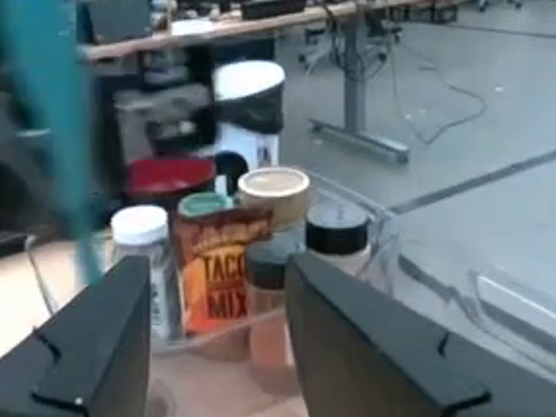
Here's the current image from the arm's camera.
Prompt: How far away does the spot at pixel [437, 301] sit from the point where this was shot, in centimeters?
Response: About 47.1 cm from the camera.

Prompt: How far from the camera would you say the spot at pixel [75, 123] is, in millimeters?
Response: Maybe 225 mm.

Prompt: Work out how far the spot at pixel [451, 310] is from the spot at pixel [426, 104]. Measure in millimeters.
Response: roughly 3566 mm

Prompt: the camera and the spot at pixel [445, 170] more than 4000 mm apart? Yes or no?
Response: No

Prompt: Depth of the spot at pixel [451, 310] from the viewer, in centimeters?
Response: Estimated at 46.4 cm.

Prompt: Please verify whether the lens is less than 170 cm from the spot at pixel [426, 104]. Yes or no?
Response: No

